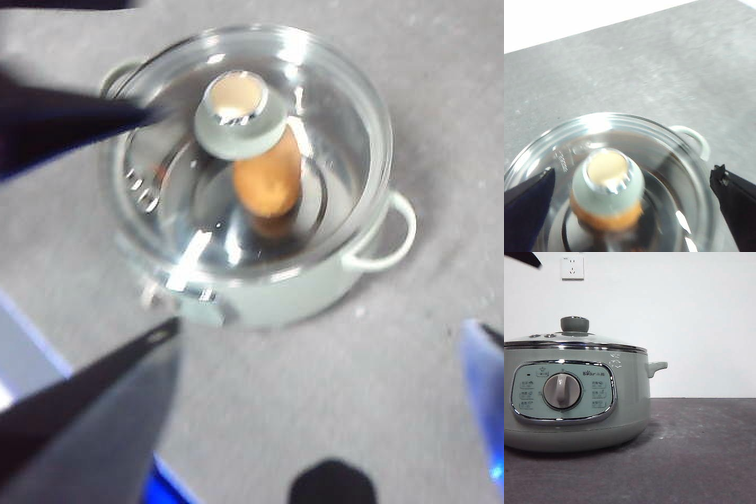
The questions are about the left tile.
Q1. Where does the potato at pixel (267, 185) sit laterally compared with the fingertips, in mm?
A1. left by 49 mm

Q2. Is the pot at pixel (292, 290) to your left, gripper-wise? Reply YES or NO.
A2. YES

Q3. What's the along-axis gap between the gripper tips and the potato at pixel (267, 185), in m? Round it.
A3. 0.31 m

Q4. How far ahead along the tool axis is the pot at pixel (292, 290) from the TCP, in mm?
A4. 237 mm

